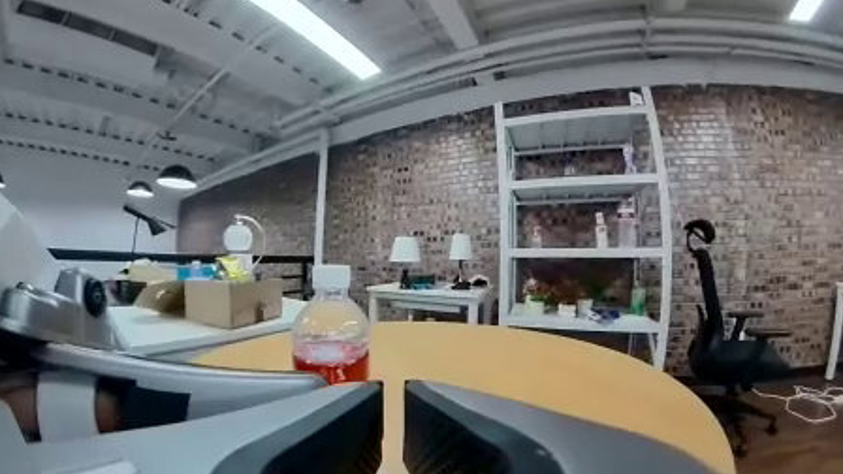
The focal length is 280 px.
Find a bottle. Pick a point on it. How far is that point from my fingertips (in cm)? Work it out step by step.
Where the fingertips would meet: at (370, 373), depth ≈ 10.7 cm
Bottle: at (328, 335), depth ≈ 20.6 cm
Ahead = object depth − fingertip depth = 20.6 − 10.7 = 9.9 cm
Right of the fingertips ≈ -3.8 cm
Down from the fingertips ≈ 2.0 cm
Straight-line distance = √(ahead² + right² + down²) = √(9.9² + (-3.8)² + 2.0²) = 10.8 cm
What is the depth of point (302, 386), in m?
0.12
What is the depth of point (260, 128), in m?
4.04
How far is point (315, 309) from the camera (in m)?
0.22
